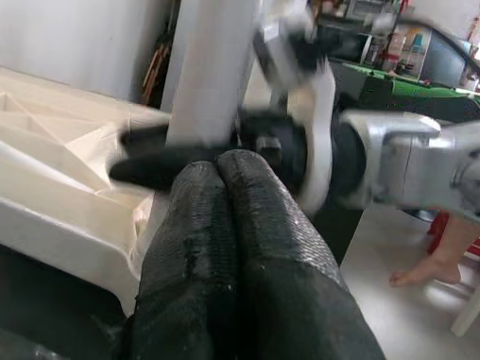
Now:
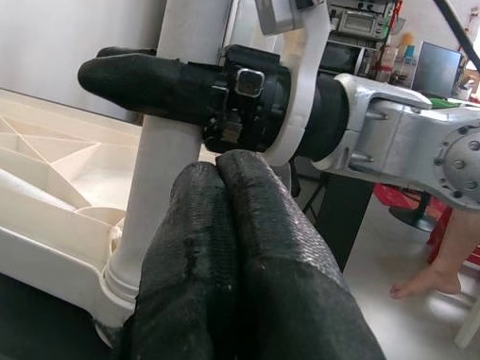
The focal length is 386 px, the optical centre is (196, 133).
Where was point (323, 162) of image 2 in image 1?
moved
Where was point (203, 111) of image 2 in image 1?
moved
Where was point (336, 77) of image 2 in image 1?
moved
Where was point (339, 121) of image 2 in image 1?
moved
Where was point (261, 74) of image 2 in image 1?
moved
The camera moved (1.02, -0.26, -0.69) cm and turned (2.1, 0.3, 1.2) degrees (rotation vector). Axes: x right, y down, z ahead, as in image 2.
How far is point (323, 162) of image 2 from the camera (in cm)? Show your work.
Match in image 1: it moved, so can't triangulate
Depth ≈ 23.3 cm
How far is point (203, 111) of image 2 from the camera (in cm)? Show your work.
Match in image 1: it moved, so can't triangulate
Depth ≈ 19.6 cm
